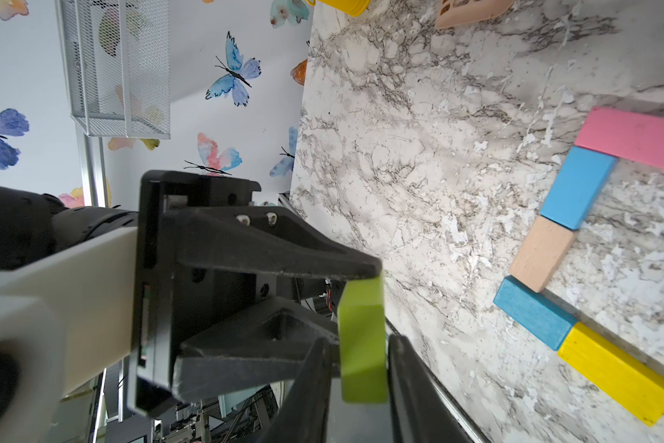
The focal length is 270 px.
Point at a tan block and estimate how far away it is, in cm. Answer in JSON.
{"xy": [542, 254], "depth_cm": 23.5}
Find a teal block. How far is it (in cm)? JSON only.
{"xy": [534, 312], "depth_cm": 24.1}
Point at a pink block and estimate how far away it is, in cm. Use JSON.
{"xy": [640, 139], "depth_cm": 18.4}
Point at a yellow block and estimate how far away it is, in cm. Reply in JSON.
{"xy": [618, 372], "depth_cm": 19.8}
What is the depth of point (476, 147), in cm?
29.5
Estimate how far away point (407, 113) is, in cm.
37.4
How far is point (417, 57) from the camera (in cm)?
35.6
